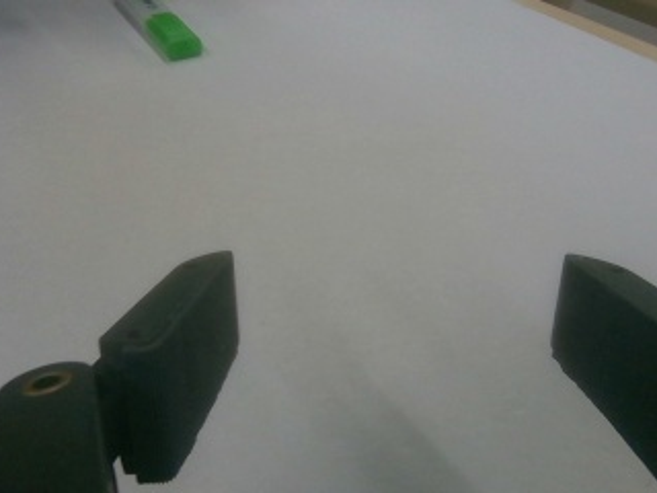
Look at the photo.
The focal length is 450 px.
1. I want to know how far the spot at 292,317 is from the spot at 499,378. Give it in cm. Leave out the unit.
7.9
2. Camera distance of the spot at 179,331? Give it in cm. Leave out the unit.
7.2
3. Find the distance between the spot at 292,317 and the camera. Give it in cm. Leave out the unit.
17.0
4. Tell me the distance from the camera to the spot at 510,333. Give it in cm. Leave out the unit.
16.9
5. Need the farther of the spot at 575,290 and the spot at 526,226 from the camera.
spot at 526,226
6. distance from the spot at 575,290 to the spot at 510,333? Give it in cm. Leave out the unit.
8.9
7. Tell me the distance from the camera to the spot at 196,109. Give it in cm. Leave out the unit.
25.4
